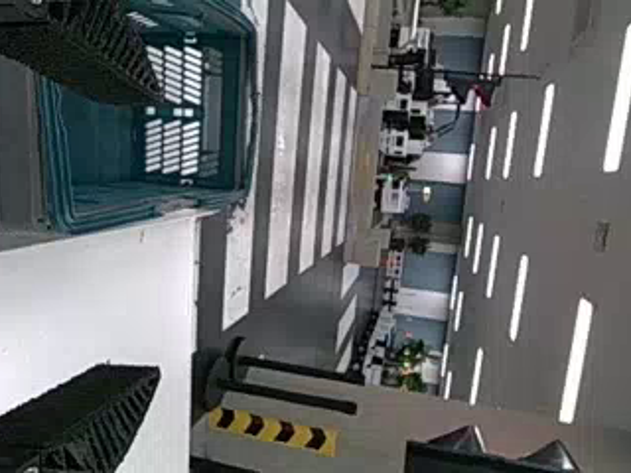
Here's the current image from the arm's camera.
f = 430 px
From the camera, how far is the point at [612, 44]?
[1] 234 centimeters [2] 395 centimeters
2
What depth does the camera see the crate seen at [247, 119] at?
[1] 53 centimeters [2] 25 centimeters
1
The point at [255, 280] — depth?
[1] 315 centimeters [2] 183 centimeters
1
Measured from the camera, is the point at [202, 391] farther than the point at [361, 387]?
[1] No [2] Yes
1
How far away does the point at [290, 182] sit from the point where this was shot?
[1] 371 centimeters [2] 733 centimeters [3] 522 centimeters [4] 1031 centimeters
1
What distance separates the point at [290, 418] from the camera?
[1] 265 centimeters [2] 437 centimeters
1
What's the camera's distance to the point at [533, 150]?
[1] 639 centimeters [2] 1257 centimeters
1
